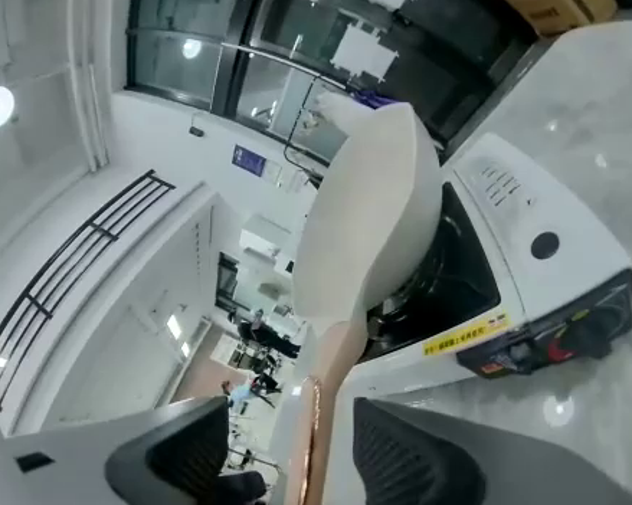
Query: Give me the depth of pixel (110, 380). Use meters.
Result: Approx. 2.185 meters
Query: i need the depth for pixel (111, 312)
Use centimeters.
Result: Approx. 173.2 centimeters
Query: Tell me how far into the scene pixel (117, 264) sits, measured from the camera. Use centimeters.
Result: Approx. 197.0 centimeters
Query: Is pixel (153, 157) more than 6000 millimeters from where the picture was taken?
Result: No
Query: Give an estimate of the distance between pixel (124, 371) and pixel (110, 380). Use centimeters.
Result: Approx. 41.7 centimeters
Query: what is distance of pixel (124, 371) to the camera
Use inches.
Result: Approx. 102.0 inches
